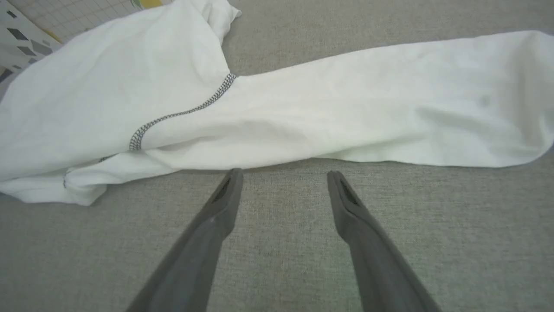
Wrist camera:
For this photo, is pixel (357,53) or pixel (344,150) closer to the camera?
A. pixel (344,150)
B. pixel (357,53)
A. pixel (344,150)
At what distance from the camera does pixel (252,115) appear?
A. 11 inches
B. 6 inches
B. 6 inches
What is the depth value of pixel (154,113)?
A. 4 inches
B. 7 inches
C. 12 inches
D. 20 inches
B. 7 inches
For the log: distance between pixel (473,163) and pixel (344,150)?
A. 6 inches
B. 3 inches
B. 3 inches
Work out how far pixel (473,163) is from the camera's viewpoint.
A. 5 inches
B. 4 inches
A. 5 inches
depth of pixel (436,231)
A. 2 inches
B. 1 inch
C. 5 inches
C. 5 inches
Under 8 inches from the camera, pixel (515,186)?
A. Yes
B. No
A. Yes
